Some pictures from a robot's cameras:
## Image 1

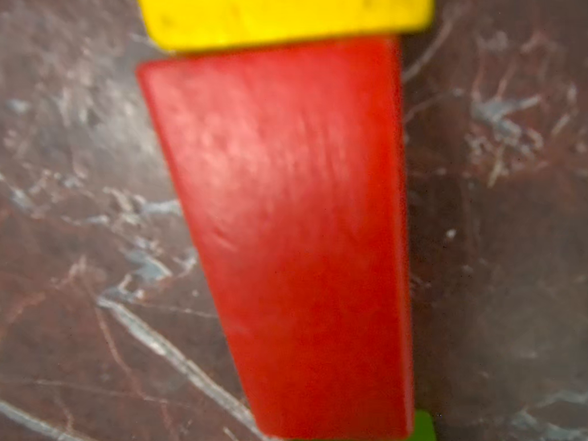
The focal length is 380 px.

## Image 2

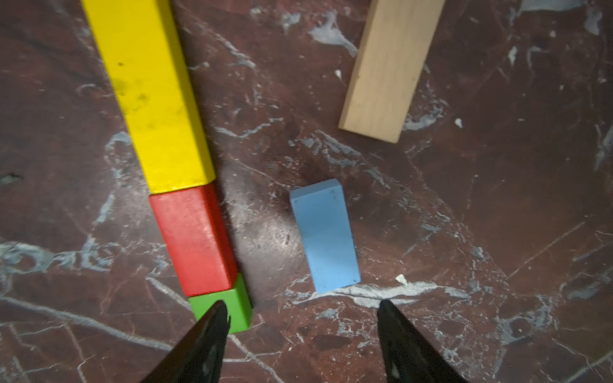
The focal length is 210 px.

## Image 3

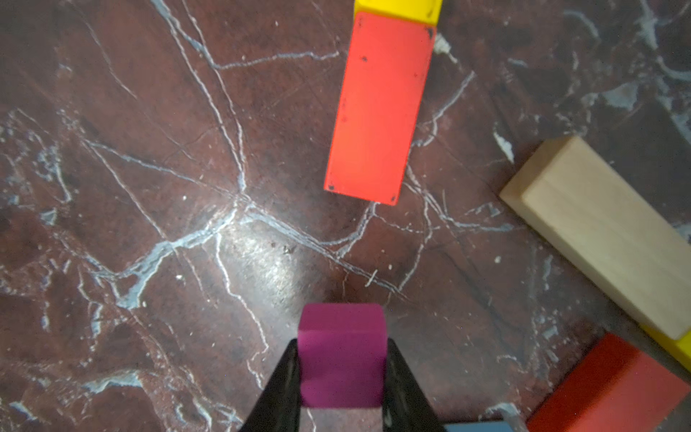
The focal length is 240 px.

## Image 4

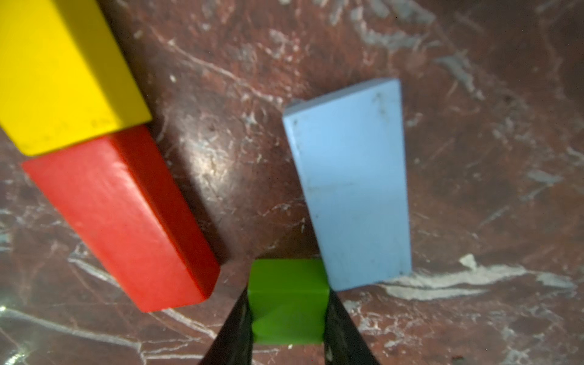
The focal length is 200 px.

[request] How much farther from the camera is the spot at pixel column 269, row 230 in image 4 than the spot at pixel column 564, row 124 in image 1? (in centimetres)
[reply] 3.0 centimetres.
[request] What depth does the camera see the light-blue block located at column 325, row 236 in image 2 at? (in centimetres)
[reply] 12.3 centimetres.
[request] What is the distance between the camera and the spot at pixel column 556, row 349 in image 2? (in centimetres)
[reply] 17.9 centimetres.
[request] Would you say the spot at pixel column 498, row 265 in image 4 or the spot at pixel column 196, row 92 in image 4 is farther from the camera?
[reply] The spot at pixel column 498, row 265 in image 4.
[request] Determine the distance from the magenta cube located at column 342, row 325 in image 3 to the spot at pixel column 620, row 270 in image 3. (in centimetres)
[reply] 11.4 centimetres.
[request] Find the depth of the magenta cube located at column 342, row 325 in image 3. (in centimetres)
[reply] 8.2 centimetres.
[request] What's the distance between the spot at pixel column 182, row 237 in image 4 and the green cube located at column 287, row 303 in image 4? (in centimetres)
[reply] 4.5 centimetres.
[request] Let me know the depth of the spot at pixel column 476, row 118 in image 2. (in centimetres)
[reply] 12.5 centimetres.
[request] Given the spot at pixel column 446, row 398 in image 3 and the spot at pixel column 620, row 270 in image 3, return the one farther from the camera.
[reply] The spot at pixel column 446, row 398 in image 3.
